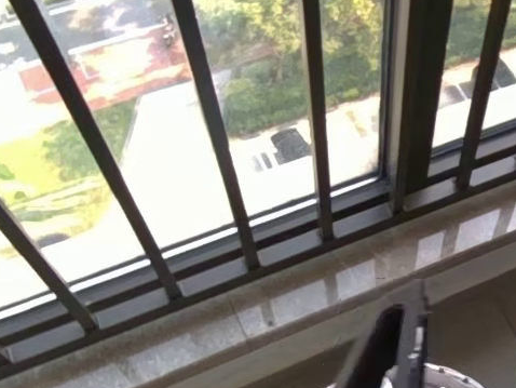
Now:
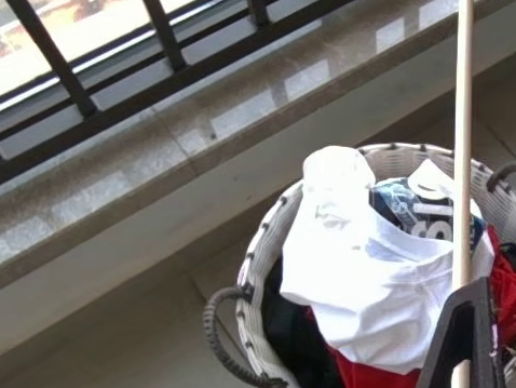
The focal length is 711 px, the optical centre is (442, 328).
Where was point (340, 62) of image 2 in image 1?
[385, 272]
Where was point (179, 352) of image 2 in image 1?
out of view
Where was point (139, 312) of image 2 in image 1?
out of view
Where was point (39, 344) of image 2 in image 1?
out of view
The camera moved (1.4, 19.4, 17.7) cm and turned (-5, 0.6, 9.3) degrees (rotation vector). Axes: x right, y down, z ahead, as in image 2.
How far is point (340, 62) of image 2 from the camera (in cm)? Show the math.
In image 1: (385, 272)
Lens distortion: small
With the camera's turn undone = (385, 272) rotated by (5, -0.6, -9.3) degrees = (363, 220)
Shift in y = 220 - 62 = 158 px
Pixels from centre = 220 - 328 = -108 px
Depth = (focal length * move down - pixels from centre * move ahead) / shift = (711 * 19.4 - (-108) * 17.7) / 158 = (13793.4 - (-1911.6)) / 158 = 15705 / 158 = 99.4 cm
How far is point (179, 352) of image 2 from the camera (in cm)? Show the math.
In image 1: out of view, so can't triangulate
Depth ~ 111.5 cm
